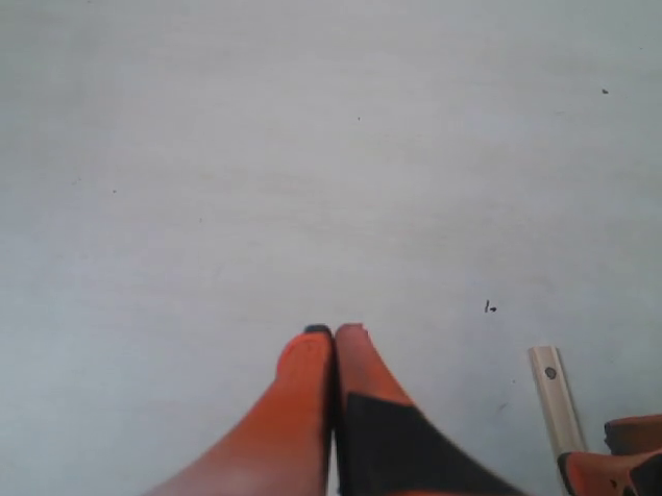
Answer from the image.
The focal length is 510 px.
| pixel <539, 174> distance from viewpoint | 409 mm. |
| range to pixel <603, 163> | 420 mm. |
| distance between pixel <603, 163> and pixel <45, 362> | 431 mm. |
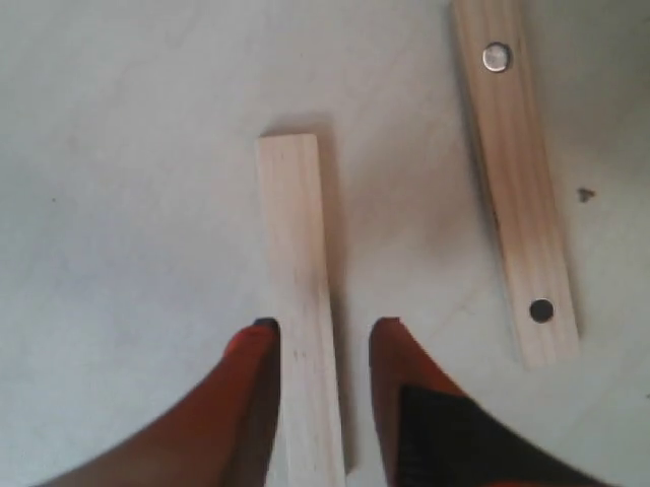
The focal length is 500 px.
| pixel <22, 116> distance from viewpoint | 140 mm. |
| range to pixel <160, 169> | 143 mm. |
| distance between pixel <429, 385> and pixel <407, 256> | 66 mm. |
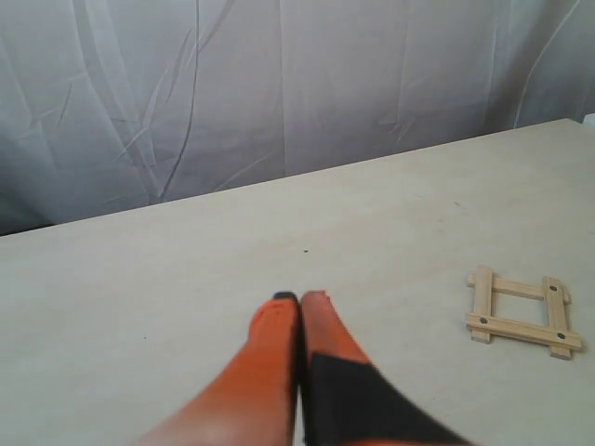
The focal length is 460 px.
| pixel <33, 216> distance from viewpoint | 824 mm. |
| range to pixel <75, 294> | 537 mm. |
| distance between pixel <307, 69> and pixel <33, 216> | 554 mm. |
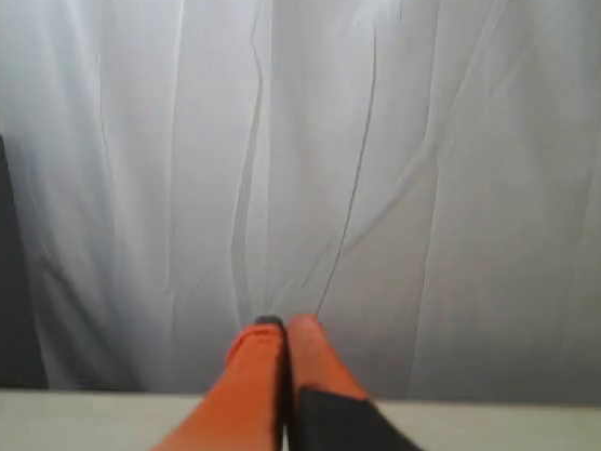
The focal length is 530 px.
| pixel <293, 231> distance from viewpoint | 824 mm. |
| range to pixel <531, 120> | 805 mm. |
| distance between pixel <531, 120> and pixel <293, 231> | 390 mm. |
